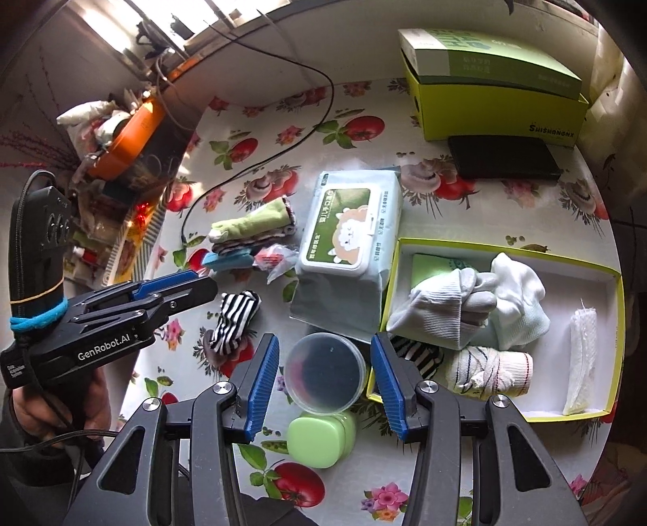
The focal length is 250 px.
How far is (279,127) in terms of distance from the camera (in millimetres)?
432

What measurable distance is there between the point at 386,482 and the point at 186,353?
334mm

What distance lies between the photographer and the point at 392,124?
1.085 feet

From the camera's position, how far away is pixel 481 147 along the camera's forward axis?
0.25 meters

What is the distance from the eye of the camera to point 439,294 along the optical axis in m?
0.17

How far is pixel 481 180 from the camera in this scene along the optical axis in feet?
0.82

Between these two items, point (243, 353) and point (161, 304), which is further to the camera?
point (243, 353)

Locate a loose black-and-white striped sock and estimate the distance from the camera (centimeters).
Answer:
(237, 319), 27.6 centimeters

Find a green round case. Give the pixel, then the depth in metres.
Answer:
(321, 441), 0.173 metres

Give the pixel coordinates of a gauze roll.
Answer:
(582,356)

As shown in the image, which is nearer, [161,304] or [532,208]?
[161,304]

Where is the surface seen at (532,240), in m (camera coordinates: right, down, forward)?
(0.238, -0.040, 0.206)

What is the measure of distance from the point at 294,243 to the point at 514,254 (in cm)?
25.7

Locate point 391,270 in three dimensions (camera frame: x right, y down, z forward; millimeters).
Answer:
(63, -5, 223)

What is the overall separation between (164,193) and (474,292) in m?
0.63

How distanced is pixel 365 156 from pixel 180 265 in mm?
368

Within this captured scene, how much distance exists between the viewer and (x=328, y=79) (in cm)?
38.9

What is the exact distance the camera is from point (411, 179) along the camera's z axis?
28.7 cm

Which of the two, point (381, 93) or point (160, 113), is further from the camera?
point (160, 113)

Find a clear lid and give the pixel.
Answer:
(325, 372)

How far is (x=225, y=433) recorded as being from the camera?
0.06 meters

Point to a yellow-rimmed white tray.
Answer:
(616,323)

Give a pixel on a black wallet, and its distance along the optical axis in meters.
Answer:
(502, 158), 0.237 meters
